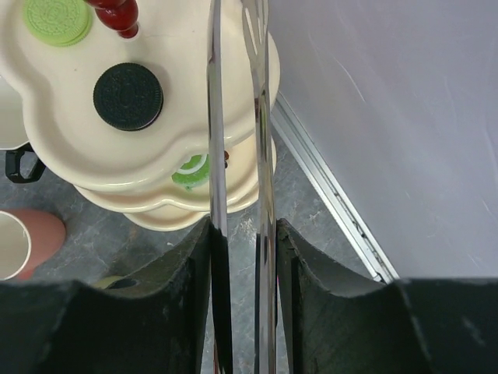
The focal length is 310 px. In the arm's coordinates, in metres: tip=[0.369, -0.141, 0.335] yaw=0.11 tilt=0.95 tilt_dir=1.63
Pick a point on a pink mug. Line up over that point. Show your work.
Pink mug: at (32, 234)
Going straight down, the gripper lands at: (231, 212)
Offset right in the image: about -0.235 m
Offset up in the image: about -0.021 m
Image right, in the arm's axes = (cos(yaw), sin(yaw)) = (cos(0.11), sin(0.11)) = (0.994, 0.110)
Image up, in the arm's axes = (-sin(yaw), cos(yaw)) = (-0.110, 0.994)
Move = offset right * image right + offset up * image up = -0.235 * (0.994, 0.110) + (-0.021) * (-0.110, 0.994) = (-0.231, -0.047) m
New position = tip + move = (0.369, -0.141) + (-0.231, -0.047) = (0.138, -0.188) m
Distance to move = sqrt((-0.231)^2 + (-0.047)^2) = 0.236 m
Lined up already (within 0.02 m)? 0.236 >= 0.02, so no
